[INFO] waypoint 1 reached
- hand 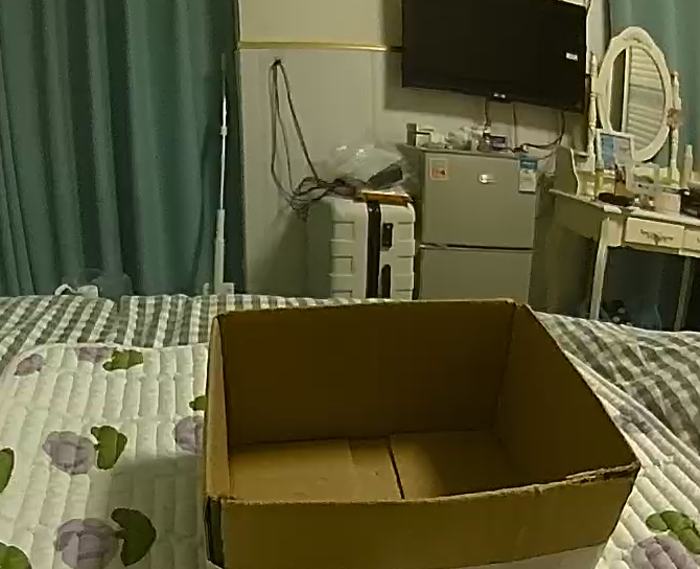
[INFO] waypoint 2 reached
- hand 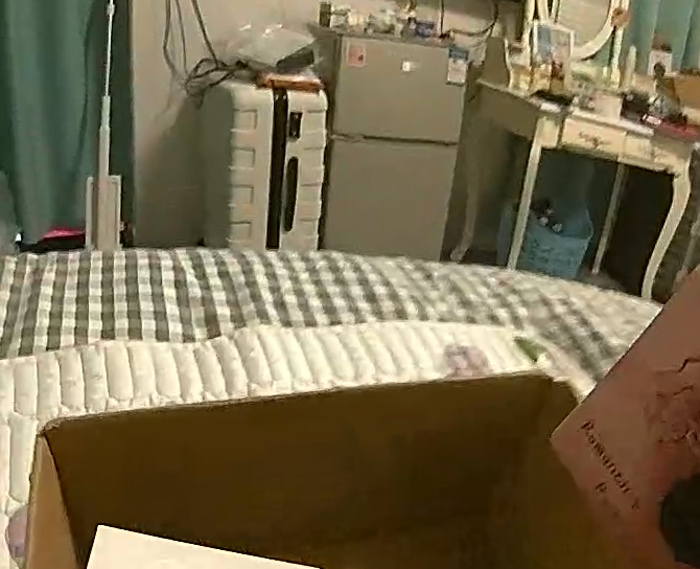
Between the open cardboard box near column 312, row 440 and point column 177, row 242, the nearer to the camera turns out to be the open cardboard box near column 312, row 440.
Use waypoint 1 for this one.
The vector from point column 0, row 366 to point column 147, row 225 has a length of 1.81 m.
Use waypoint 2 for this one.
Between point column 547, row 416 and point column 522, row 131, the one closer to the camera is point column 547, row 416.
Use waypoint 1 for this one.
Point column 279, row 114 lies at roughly 2.19 m from the camera.
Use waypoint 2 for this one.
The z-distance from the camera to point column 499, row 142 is 2.11 m.
